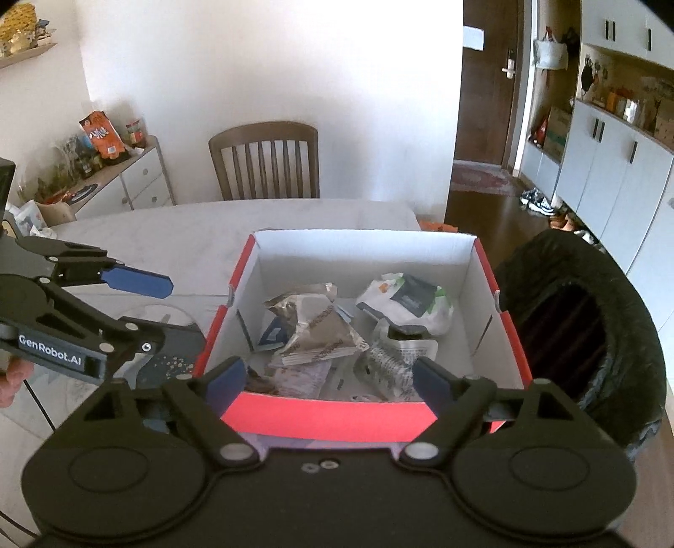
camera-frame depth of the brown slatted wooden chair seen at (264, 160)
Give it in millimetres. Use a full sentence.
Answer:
From the viewpoint of this photo, the brown slatted wooden chair seen at (264, 160) is 1196 millimetres away.
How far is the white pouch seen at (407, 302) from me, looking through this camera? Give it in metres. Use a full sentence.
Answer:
In this image, the depth of the white pouch seen at (407, 302) is roughly 0.353 metres.
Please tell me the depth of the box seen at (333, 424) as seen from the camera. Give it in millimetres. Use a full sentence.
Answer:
The box seen at (333, 424) has a depth from the camera of 250 millimetres.
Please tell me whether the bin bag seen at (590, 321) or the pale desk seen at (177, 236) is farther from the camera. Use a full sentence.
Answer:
Of the bin bag seen at (590, 321) and the pale desk seen at (177, 236), the more distant from the viewpoint is the pale desk.
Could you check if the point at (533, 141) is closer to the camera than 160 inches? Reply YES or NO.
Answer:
YES
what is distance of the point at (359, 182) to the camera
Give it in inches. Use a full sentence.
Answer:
The point at (359, 182) has a depth from the camera of 53.7 inches.
